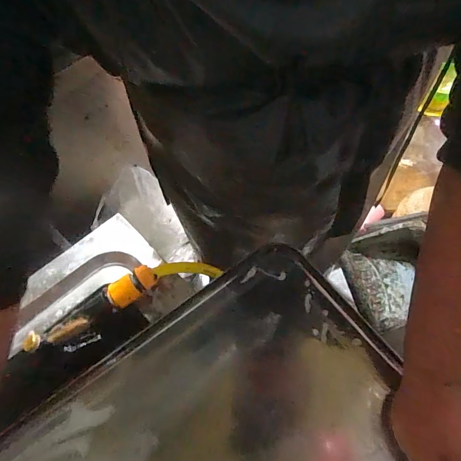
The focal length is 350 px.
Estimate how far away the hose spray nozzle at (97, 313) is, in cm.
44.2
